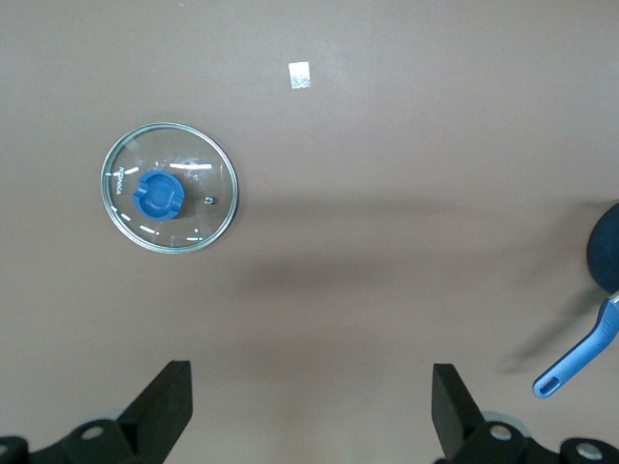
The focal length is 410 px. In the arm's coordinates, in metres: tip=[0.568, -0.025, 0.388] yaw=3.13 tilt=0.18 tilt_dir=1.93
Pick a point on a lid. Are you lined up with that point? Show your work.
Lid: pixel (170, 185)
Where the gripper would land: (313, 187)
Offset right in the image ≈ -0.178 m
Offset up in the image ≈ 0.014 m
Image right, in the arm's axes = (cos(yaw), sin(yaw)) = (cos(3.13), sin(3.13)) = (-1.000, 0.012)
Image up, in the arm's axes = (-sin(yaw), cos(yaw)) = (-0.012, -1.000)
Move = offset right × image right + offset up × image up = -0.178 × (-1.000, 0.012) + 0.014 × (-0.012, -1.000) = (0.178, -0.016) m
Goal = tip + move = (0.568, -0.025) + (0.178, -0.016) = (0.746, -0.041) m
Distance to move = √(0.178² + (-0.016)²) = 0.179 m
Lined up (within 0.02 m)? 0.179 ≥ 0.02, so no
